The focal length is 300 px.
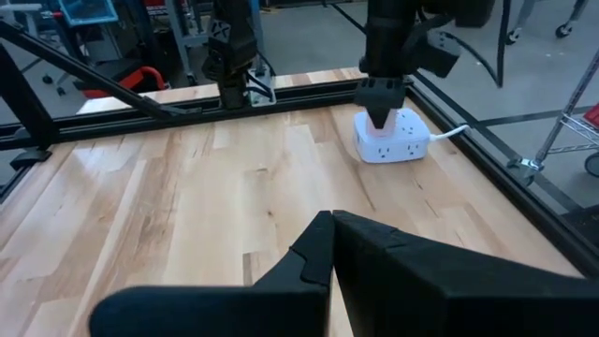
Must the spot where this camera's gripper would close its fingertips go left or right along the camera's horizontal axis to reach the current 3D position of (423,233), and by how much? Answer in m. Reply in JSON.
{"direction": "right", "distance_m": 0.142}

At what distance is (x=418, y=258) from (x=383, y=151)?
1.383ft

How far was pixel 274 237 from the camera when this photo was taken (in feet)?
1.258

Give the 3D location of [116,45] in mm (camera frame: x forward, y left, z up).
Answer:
(2220, 1359, 923)

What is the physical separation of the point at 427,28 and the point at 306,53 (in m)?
2.802

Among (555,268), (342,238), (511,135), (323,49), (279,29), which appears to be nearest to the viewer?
(342,238)

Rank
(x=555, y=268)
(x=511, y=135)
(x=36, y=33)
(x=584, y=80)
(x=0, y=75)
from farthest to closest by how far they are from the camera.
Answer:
(x=36, y=33) → (x=511, y=135) → (x=584, y=80) → (x=0, y=75) → (x=555, y=268)

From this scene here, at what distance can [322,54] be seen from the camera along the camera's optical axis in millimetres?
2920

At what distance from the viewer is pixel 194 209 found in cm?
42.9

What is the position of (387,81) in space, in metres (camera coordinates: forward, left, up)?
(0.363, -0.104, 0.106)

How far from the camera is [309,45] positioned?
10.315 feet

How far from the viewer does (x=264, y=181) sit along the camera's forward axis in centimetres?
46.6

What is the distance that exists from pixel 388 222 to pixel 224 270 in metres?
0.212

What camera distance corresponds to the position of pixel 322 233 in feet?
0.271

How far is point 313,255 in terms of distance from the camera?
0.070m

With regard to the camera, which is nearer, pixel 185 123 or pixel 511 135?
pixel 185 123

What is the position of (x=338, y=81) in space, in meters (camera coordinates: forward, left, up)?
(0.679, -0.085, 0.198)

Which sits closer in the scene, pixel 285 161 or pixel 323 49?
pixel 285 161

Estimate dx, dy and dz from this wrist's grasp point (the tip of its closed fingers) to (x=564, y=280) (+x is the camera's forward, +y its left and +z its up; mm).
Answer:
(-65, -28, 3)

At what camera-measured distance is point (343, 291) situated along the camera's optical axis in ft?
0.288

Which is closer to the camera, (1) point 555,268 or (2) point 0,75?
(1) point 555,268

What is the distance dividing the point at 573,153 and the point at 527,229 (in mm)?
1663

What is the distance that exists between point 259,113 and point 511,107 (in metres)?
2.053

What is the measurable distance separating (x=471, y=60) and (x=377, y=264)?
10.220 ft

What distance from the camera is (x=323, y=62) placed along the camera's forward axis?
277.8cm

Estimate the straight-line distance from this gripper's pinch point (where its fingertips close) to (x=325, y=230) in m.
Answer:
0.025

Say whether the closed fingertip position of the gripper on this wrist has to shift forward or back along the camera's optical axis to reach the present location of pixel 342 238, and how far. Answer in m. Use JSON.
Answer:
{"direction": "back", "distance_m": 0.023}
